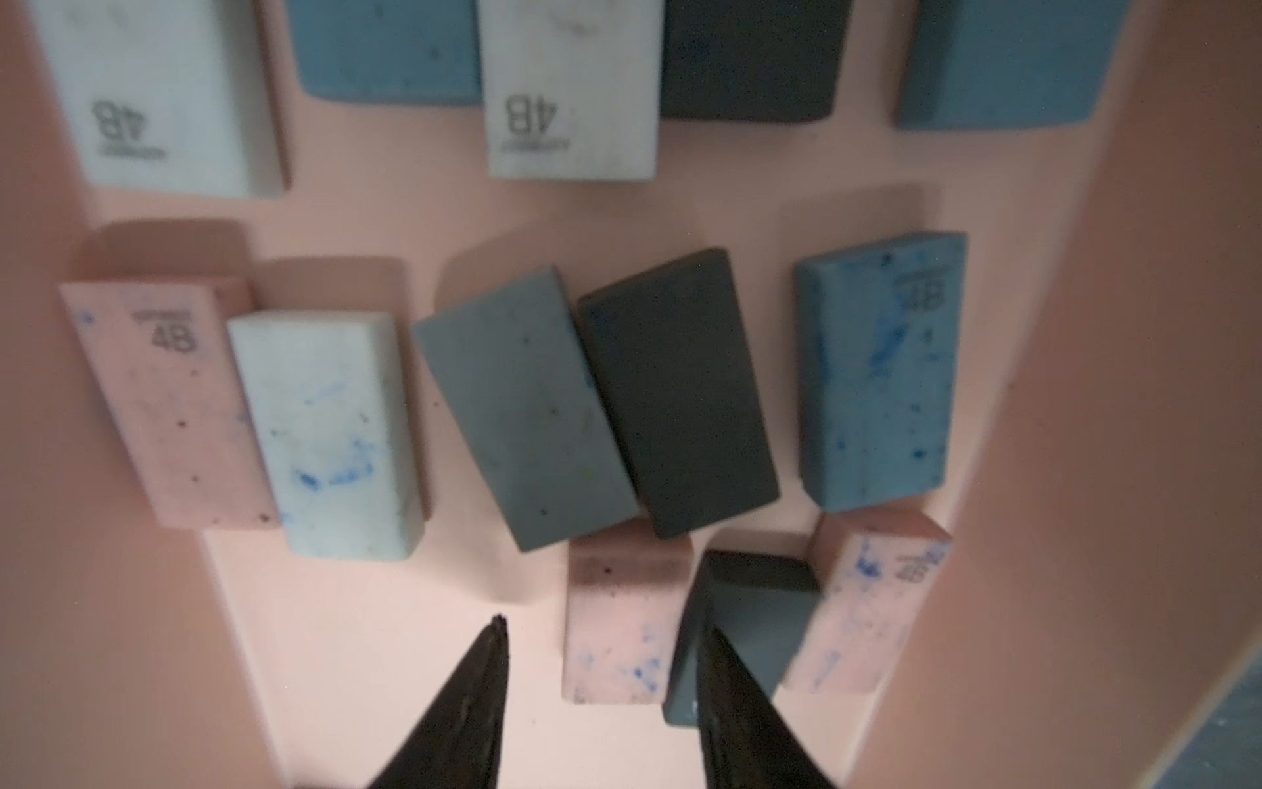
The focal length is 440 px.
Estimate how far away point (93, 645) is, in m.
0.082
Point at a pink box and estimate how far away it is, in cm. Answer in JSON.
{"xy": [878, 549], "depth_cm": 9.2}
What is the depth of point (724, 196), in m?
0.075
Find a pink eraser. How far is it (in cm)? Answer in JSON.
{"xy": [151, 327], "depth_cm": 7.1}
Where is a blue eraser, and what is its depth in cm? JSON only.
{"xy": [878, 294], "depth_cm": 7.2}
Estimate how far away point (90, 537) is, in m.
0.078
